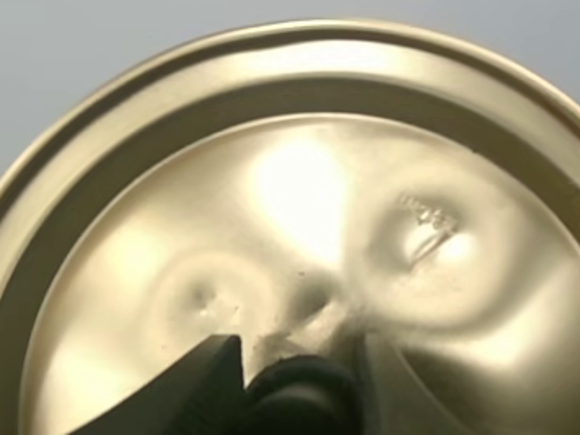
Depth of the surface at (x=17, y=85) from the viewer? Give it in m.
0.395 metres.
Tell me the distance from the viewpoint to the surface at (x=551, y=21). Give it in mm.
359 millimetres.
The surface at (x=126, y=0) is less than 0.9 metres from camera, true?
Yes.
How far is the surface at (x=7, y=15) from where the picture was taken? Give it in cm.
38.7 centimetres.
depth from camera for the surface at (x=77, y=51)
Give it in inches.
15.3 inches.
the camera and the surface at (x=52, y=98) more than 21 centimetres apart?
Yes.
